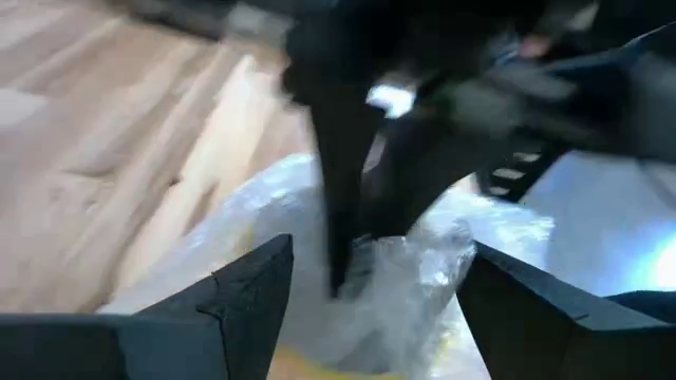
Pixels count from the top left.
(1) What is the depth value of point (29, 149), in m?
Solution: 0.259 m
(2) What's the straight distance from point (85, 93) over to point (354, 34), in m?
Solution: 0.340 m
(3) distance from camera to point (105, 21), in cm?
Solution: 41.9 cm
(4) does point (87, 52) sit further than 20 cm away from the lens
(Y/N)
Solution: Y
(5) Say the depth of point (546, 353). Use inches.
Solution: 2.4 in
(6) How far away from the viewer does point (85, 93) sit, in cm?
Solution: 31.9 cm
